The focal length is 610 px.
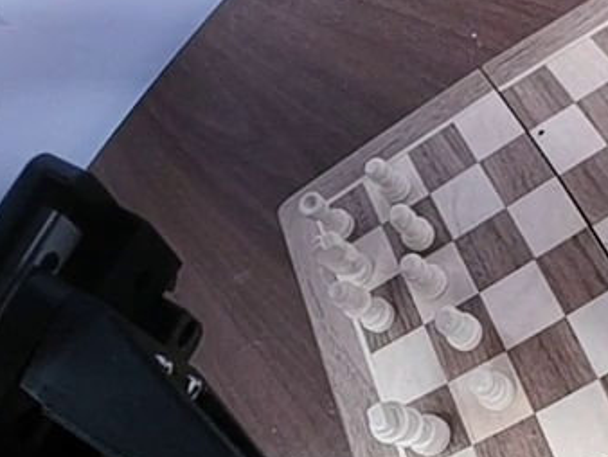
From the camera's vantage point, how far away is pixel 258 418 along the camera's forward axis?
1.100 feet

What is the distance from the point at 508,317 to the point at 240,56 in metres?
0.334

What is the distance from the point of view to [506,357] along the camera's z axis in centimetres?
24.7

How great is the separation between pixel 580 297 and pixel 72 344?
21.2cm

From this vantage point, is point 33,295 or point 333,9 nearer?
point 33,295

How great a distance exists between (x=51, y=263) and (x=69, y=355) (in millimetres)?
25

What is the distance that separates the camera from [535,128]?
0.284m

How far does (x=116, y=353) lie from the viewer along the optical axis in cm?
9.6

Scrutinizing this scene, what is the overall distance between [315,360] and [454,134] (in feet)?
0.470

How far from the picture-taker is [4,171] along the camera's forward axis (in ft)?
1.894

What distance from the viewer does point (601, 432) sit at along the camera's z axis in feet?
0.692

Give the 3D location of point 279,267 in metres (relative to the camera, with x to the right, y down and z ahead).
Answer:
(-0.015, 0.024, 0.374)

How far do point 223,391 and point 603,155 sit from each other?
0.250m

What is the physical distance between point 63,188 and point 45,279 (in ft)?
0.068

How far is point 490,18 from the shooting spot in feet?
1.191

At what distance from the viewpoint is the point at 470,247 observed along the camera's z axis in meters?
0.279

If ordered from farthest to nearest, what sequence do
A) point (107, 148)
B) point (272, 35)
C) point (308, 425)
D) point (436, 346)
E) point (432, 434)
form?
1. point (107, 148)
2. point (272, 35)
3. point (308, 425)
4. point (436, 346)
5. point (432, 434)

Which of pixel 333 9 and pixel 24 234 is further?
pixel 333 9

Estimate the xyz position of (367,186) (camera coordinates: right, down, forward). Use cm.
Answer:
(3.5, -2.3, 33.0)

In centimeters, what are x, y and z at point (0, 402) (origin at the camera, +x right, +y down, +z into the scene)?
(-5.2, 2.9, 9.2)

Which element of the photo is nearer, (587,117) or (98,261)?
(98,261)

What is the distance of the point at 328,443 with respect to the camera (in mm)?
305

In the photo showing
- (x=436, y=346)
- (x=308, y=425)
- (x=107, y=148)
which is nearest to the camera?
(x=436, y=346)
